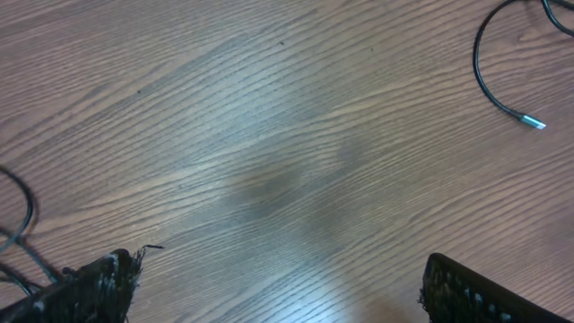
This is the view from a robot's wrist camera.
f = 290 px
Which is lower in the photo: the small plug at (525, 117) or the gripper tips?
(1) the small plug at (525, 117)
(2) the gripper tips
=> 2
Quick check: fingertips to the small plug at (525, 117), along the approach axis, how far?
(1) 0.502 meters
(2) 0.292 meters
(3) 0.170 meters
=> 2
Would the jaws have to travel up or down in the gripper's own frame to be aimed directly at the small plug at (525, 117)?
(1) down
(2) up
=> 1
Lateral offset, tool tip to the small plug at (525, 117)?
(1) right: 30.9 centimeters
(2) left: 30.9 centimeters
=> 1
